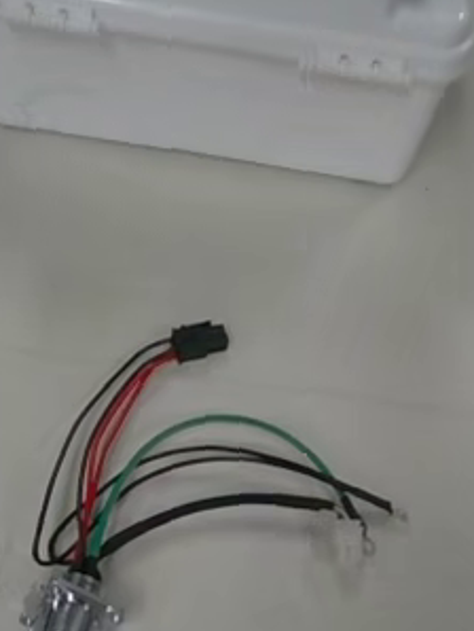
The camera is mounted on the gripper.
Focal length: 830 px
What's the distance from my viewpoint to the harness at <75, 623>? Around 30.5cm.
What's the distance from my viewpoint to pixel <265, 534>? Around 35.8cm.
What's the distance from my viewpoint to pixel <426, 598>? Around 35.0cm.
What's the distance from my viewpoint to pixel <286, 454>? Around 38.0cm.
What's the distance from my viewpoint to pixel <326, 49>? Around 38.3cm.
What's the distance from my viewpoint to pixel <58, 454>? Around 37.0cm.
